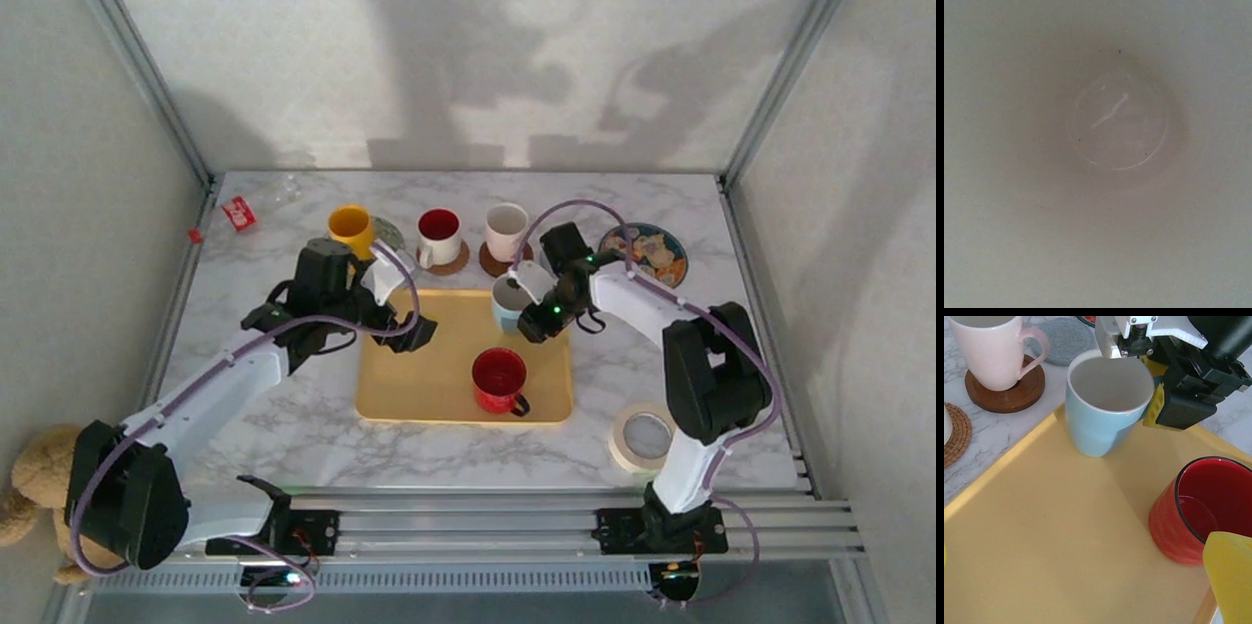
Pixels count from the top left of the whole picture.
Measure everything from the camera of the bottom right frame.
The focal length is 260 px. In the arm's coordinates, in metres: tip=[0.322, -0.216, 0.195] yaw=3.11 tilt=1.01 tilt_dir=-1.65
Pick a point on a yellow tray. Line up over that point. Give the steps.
Yellow tray: at (1047, 538)
Where the gripper would land: (1060, 581)
Error right in the image ≈ -0.014 m
Error up in the image ≈ 0.041 m
Image right, in the arm's axes = (cos(yaw), sin(yaw)) = (cos(3.11), sin(3.11)) = (-1.000, 0.032)
Image up, in the arm's axes = (-sin(yaw), cos(yaw)) = (-0.032, -1.000)
Move = error right × image right + error up × image up = -0.014 × (-1.000, 0.032) + 0.041 × (-0.032, -1.000) = (0.013, -0.041) m
Goal = tip + move = (0.322, -0.216) + (0.013, -0.041) = (0.335, -0.257) m
Length of the move = √(0.013² + (-0.041)²) = 0.043 m
Lined up before moving (within 0.02 m)? 0.043 ≥ 0.02, so no
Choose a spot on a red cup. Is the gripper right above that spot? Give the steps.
Red cup: at (1218, 512)
Where the gripper would land: (1060, 581)
Error right in the image ≈ 0.170 m
Error up in the image ≈ 0.069 m
Image right, in the arm's axes = (cos(yaw), sin(yaw)) = (cos(3.11), sin(3.11)) = (-1.000, 0.032)
Image up, in the arm's axes = (-sin(yaw), cos(yaw)) = (-0.032, -1.000)
Move = error right × image right + error up × image up = 0.170 × (-1.000, 0.032) + 0.069 × (-0.032, -1.000) = (-0.172, -0.064) m
Goal = tip + move = (0.322, -0.216) + (-0.172, -0.064) = (0.150, -0.280) m
Length of the move = √((-0.172)² + (-0.064)²) = 0.184 m
Lined up (within 0.02 m)? 0.184 ≥ 0.02, so no
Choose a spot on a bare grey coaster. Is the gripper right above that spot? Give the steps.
Bare grey coaster: at (1059, 340)
Where the gripper would land: (1060, 581)
Error right in the image ≈ -0.015 m
Error up in the image ≈ 0.349 m
Image right, in the arm's axes = (cos(yaw), sin(yaw)) = (cos(3.11), sin(3.11)) = (-1.000, 0.032)
Image up, in the arm's axes = (-sin(yaw), cos(yaw)) = (-0.032, -1.000)
Move = error right × image right + error up × image up = -0.015 × (-1.000, 0.032) + 0.349 × (-0.032, -1.000) = (0.004, -0.349) m
Goal = tip + move = (0.322, -0.216) + (0.004, -0.349) = (0.326, -0.565) m
Length of the move = √(0.004² + (-0.349)²) = 0.349 m
Lined up (within 0.02 m)? 0.349 ≥ 0.02, so no
